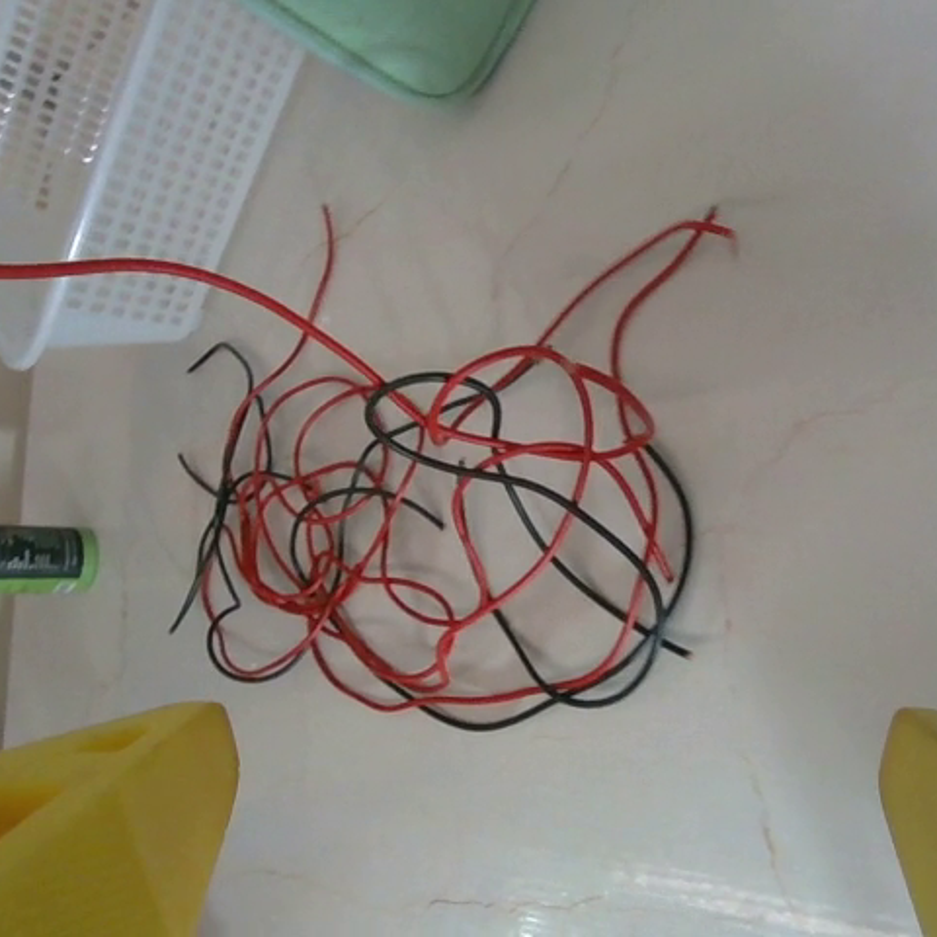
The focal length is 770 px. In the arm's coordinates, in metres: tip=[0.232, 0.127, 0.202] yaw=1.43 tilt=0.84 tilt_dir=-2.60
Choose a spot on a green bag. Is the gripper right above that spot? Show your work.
Green bag: at (410, 47)
Where the gripper would land: (897, 646)
Offset right in the picture ≈ -0.176 m
Offset up in the picture ≈ 0.258 m
Picture right, in the arm's axes = (cos(yaw), sin(yaw)) = (cos(1.43), sin(1.43)) = (0.140, 0.990)
Picture up, in the arm's axes = (-sin(yaw), cos(yaw)) = (-0.990, 0.140)
Move = offset right · picture right + offset up · picture up = -0.176 · (0.140, 0.990) + 0.258 · (-0.990, 0.140) = (-0.280, -0.138) m
Goal = tip + move = (0.232, 0.127) + (-0.280, -0.138) = (-0.048, -0.011) m
Distance to move = √((-0.280)² + (-0.138)²) = 0.312 m
Lined up (within 0.02 m)? 0.312 ≥ 0.02, so no
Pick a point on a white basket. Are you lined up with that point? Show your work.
White basket: at (116, 125)
Where the gripper would land: (897, 646)
Offset right in the picture ≈ -0.339 m
Offset up in the picture ≈ 0.254 m
Picture right, in the arm's axes = (cos(yaw), sin(yaw)) = (cos(1.43), sin(1.43)) = (0.140, 0.990)
Picture up, in the arm's axes = (-sin(yaw), cos(yaw)) = (-0.990, 0.140)
Move = offset right · picture right + offset up · picture up = -0.339 · (0.140, 0.990) + 0.254 · (-0.990, 0.140) = (-0.299, -0.300) m
Goal = tip + move = (0.232, 0.127) + (-0.299, -0.300) = (-0.067, -0.173) m
Distance to move = √((-0.299)² + (-0.300)²) = 0.424 m
Lined up (within 0.02 m)? 0.424 ≥ 0.02, so no
